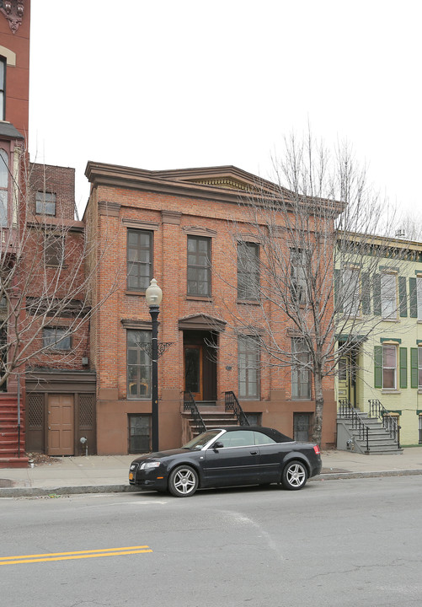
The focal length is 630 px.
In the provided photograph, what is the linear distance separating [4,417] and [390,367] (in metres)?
15.3

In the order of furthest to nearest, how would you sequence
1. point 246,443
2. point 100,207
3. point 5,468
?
point 100,207 > point 5,468 > point 246,443

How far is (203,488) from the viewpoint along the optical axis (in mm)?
12891

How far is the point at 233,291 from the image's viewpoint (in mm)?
22000

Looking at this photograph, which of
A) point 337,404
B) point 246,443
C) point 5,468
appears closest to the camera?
point 246,443

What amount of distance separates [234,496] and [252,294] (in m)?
10.0

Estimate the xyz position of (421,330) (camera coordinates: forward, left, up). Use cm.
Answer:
(2673, -889, -112)

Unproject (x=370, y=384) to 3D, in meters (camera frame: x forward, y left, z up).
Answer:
(25.12, -6.32, -3.23)

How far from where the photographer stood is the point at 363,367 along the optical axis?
2511cm

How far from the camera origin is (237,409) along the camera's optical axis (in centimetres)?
2103

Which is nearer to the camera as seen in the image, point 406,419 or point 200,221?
point 200,221

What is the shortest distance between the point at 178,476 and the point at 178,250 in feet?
33.7

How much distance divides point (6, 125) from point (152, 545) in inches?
608

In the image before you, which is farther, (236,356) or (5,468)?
(236,356)

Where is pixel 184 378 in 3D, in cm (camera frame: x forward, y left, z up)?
(2198, 91, -259)

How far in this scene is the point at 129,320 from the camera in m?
20.4

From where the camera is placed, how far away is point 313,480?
15414 millimetres

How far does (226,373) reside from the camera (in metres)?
21.7

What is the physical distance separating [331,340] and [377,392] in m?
7.20

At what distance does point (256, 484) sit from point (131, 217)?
10458 millimetres

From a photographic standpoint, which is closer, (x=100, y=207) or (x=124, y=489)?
(x=124, y=489)

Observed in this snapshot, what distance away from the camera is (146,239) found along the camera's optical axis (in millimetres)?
21172

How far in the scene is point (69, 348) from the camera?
2161 centimetres
